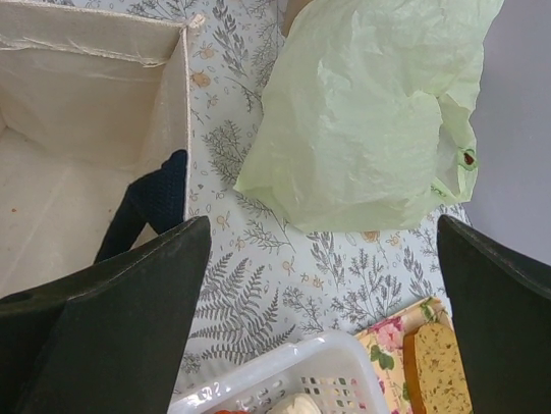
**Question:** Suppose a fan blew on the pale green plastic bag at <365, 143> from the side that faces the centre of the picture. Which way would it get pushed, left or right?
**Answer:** right

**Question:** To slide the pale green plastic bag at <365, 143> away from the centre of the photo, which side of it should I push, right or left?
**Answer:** left

